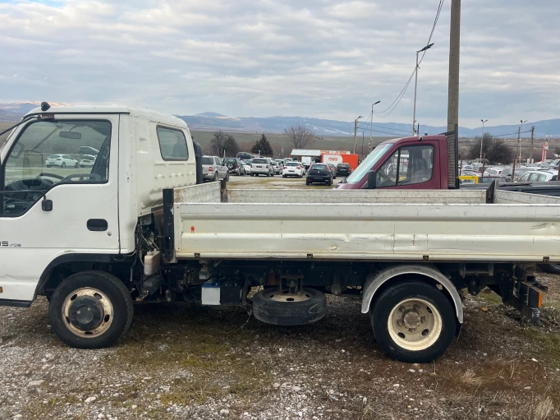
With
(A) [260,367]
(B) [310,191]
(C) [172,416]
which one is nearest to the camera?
(C) [172,416]

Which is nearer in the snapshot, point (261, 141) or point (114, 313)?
point (114, 313)

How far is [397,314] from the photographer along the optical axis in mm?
4666

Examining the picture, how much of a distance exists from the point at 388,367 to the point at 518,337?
1.82 meters

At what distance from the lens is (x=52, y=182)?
15.6ft

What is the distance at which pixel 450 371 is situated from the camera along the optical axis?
14.7ft

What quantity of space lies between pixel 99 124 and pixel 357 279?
2990 millimetres

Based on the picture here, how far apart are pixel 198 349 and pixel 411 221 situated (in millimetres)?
2532

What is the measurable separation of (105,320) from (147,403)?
125 centimetres

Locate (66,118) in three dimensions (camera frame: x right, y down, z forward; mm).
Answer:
(-2086, -891, 4741)

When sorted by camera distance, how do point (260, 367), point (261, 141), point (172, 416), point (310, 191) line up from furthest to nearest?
1. point (261, 141)
2. point (310, 191)
3. point (260, 367)
4. point (172, 416)

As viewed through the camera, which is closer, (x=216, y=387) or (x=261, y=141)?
(x=216, y=387)

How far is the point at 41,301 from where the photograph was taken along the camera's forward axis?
6.52 m

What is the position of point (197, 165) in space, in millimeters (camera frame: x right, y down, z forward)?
(-1096, -591, 6410)

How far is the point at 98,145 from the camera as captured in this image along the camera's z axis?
472 centimetres

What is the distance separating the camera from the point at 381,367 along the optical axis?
457 cm

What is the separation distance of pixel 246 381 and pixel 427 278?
6.39 ft

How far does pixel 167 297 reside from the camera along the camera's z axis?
5133mm

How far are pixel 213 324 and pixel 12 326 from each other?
7.53 feet

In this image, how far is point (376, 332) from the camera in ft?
15.3

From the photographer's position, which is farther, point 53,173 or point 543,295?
point 543,295

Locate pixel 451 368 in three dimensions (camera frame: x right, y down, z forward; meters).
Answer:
(1.64, 1.52, 4.55)

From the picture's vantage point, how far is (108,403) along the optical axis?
12.9ft
